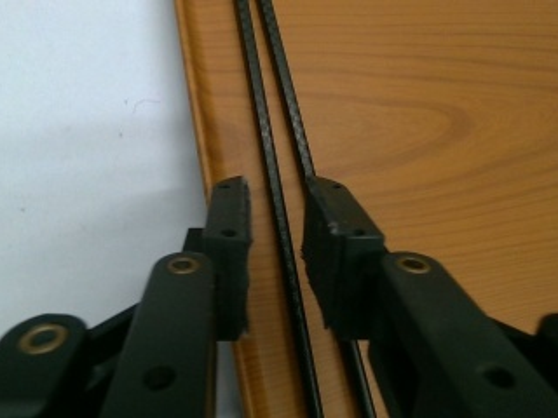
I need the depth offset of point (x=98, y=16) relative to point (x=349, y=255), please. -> 2.3 inches
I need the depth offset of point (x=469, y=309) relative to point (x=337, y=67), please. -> -3.5 inches
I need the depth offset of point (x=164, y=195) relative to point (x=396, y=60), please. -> -1.4 inches
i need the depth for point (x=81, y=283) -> 4.4 inches
